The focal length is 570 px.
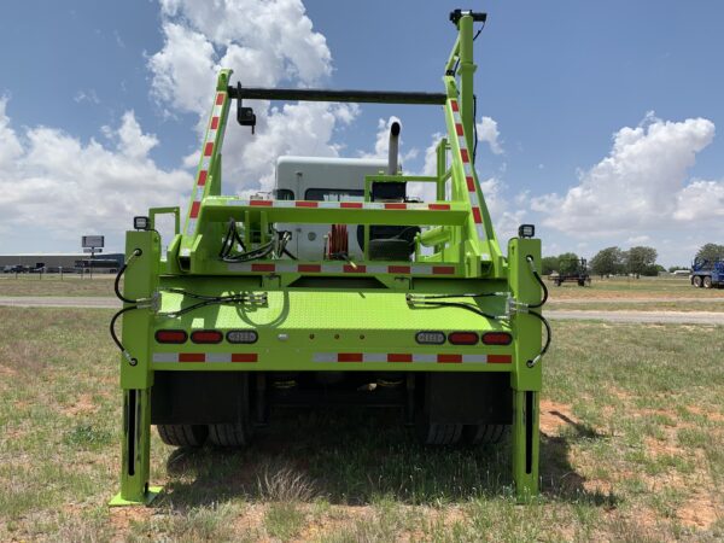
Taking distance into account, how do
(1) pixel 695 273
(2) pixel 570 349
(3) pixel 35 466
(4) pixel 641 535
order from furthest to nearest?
(1) pixel 695 273, (2) pixel 570 349, (3) pixel 35 466, (4) pixel 641 535

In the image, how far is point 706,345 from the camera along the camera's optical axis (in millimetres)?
10828

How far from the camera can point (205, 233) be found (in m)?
4.07

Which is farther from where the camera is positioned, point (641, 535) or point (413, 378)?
point (413, 378)

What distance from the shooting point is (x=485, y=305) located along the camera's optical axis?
3689 millimetres

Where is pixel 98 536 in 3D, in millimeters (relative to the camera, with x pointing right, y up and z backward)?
(-1295, -1301, -2822)

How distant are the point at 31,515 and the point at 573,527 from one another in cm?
292

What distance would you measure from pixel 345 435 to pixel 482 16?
382 centimetres

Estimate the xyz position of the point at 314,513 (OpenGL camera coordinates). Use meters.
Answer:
(-0.26, -1.34, -3.17)

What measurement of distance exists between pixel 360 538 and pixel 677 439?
3.39 m

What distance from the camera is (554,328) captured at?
1401cm

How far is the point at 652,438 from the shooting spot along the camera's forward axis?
16.1ft

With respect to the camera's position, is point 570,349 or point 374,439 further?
point 570,349

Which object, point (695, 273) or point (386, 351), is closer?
point (386, 351)

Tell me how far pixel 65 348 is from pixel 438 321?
27.4 ft

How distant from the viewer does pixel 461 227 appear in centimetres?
437

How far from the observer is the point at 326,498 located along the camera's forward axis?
3.38m

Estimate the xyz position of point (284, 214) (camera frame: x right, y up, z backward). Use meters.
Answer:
(-0.55, 0.40, -4.04)

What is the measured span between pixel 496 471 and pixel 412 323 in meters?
1.25

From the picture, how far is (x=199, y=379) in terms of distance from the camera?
3576 mm

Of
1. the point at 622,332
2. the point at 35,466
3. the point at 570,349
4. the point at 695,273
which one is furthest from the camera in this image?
the point at 695,273

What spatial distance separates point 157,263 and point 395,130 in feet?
10.7

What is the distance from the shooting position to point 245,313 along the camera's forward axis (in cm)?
349
